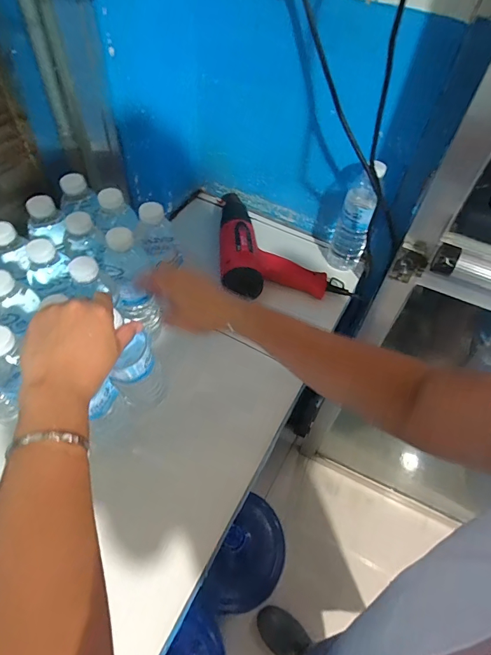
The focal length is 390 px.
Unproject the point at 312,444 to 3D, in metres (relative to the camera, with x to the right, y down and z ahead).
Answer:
(0.235, 0.411, 1.355)

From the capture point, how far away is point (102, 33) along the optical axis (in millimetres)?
502

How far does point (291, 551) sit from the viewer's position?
1606 millimetres

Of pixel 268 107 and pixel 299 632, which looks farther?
pixel 299 632

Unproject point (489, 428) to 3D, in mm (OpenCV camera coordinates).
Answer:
(220, 92, 349)

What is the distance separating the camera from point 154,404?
1.821 ft

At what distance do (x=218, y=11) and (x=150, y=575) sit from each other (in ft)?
2.53

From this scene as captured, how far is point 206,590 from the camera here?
2.697 ft

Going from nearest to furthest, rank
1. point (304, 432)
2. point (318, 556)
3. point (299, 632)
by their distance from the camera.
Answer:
point (299, 632)
point (304, 432)
point (318, 556)

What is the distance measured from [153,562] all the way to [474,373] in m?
0.41

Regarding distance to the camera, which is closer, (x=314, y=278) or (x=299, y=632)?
(x=314, y=278)

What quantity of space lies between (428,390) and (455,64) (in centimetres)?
43.1

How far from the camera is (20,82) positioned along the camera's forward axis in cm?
65.3

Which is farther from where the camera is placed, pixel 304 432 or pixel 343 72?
pixel 304 432

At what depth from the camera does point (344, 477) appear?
1335 millimetres

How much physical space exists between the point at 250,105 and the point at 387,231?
332 millimetres

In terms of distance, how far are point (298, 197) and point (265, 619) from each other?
1116mm

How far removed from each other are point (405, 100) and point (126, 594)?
2.384ft

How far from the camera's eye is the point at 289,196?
77.7 centimetres

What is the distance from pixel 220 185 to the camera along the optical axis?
2.737ft

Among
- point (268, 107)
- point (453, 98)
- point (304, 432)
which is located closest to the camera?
point (453, 98)

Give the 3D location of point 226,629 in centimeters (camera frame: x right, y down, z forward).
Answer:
(-5.1, 80.2, 102.7)

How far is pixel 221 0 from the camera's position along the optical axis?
22.20 inches
